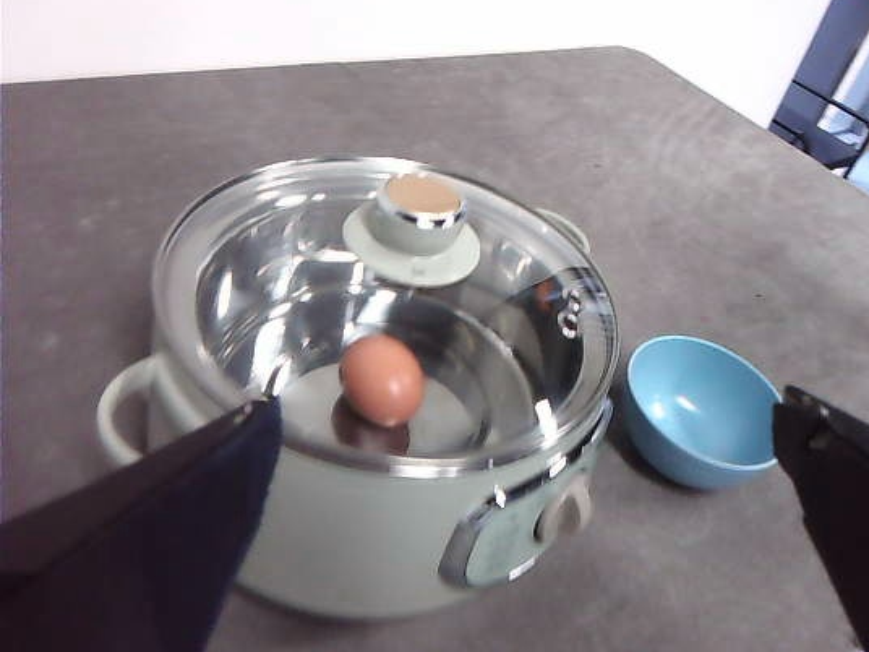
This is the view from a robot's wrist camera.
What's the distance between the gripper's fingertips and the egg seen at column 380, row 370? 0.297 m
To grab the blue bowl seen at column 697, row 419, do I steer left or right? Right
Which way is the lid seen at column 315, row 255 from the gripper, left or right? Left
In this wrist-cam shot, should you move up or down to point straight at the blue bowl? Down
